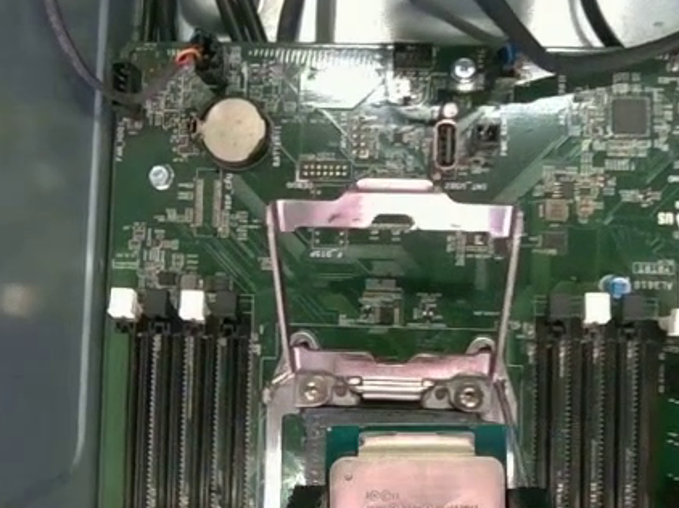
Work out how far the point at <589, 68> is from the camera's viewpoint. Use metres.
approximately 0.186m
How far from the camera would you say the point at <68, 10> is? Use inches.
approximately 7.2in
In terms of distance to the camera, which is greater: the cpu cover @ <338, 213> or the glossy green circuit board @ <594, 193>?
the glossy green circuit board
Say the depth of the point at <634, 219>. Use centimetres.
approximately 19.1cm
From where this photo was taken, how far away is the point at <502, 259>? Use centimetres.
approximately 19.3cm
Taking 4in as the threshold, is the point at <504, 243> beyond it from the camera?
yep
